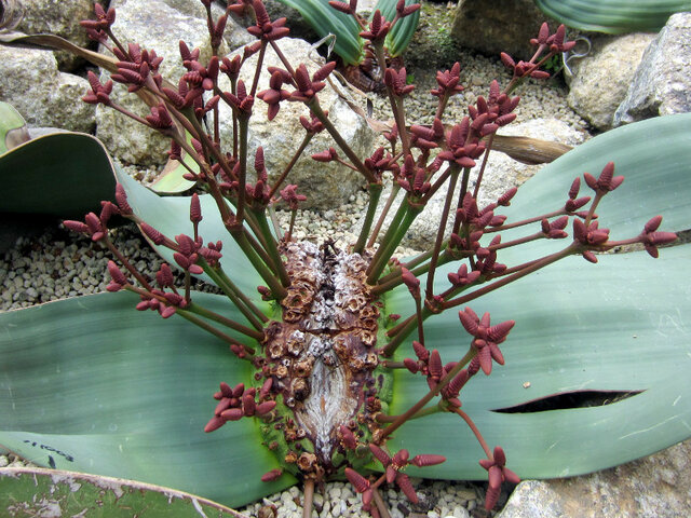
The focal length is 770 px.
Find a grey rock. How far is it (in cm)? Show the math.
Location: (492, 177)
Edge pixels: (402, 244), (564, 123)
Size in the image = √((564 − 402)² + (244 − 123)²) = 202 px
Actual size ≈ 20.0 cm
Depth = focal length × actual size ÷ size in the image = 770 × 20.0 ÷ 202 = 76.2 cm
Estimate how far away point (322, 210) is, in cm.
79.5
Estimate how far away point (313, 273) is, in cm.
60.3
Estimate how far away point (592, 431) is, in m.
0.516
